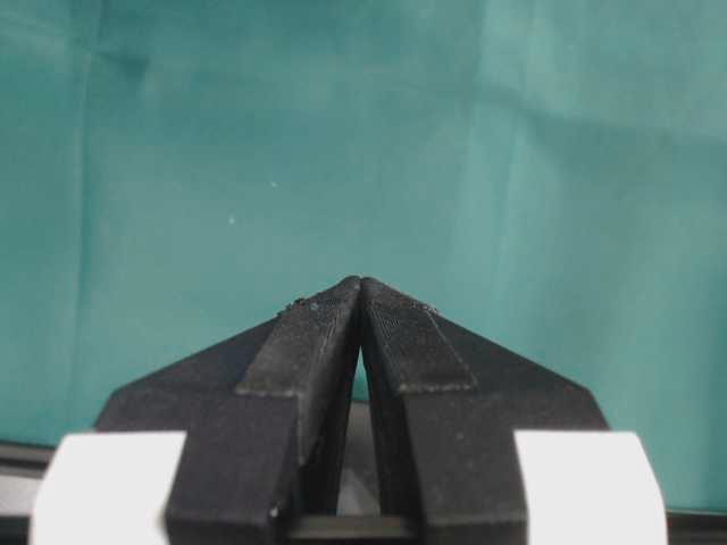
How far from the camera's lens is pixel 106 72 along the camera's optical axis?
346 millimetres

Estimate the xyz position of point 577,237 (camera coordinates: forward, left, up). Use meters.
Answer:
(0.370, -0.116, 0.015)

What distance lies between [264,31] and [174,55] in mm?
45

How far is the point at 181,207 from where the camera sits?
0.358m

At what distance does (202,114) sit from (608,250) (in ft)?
0.708

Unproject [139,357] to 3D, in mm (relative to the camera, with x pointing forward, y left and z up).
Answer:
(370, 108, -46)

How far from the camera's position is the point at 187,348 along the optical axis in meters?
0.370

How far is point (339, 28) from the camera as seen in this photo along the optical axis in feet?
1.139

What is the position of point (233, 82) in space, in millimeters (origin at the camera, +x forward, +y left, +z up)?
(349, 57, 90)

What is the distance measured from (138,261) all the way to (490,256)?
17.8cm

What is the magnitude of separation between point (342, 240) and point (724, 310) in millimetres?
205

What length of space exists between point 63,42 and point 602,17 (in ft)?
0.856

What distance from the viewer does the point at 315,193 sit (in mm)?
360

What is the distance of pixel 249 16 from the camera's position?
344 mm

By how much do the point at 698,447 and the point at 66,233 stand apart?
0.352 metres

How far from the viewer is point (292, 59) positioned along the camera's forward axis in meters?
0.349

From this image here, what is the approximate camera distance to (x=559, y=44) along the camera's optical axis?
353 millimetres

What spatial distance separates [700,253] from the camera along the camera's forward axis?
14.73 inches
